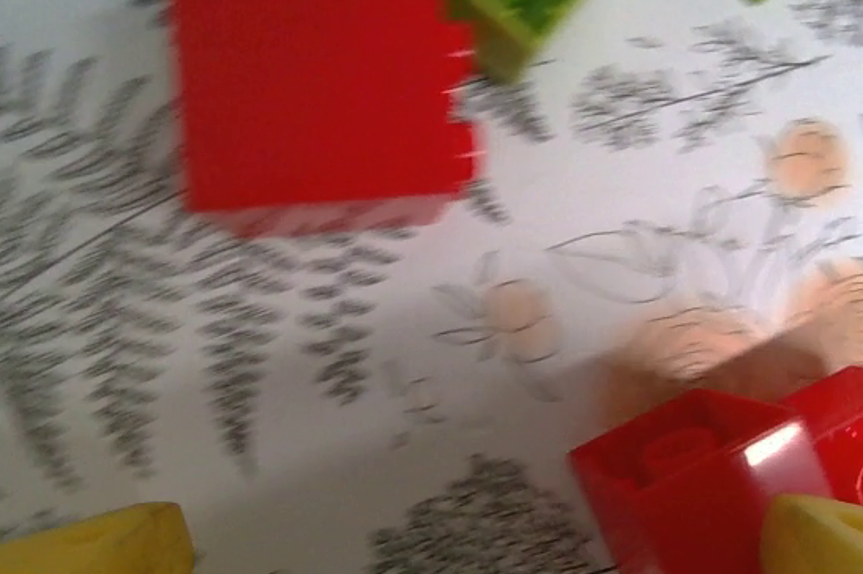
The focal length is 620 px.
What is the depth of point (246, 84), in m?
0.085
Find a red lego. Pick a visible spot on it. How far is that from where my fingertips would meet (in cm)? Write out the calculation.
Where the fingertips would meet: at (476, 527), depth ≈ 9.4 cm
Red lego: at (317, 84), depth ≈ 8.6 cm
Forward = object depth − fingertip depth = 8.6 − 9.4 = -0.8 cm
Right of the fingertips ≈ -2.2 cm
Down from the fingertips ≈ -6.5 cm
Distance = √(forward² + right² + down²) = √((-0.8)² + (-2.2)² + (-6.5)²) = 6.9 cm
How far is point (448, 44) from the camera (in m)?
0.090
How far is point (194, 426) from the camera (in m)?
0.113
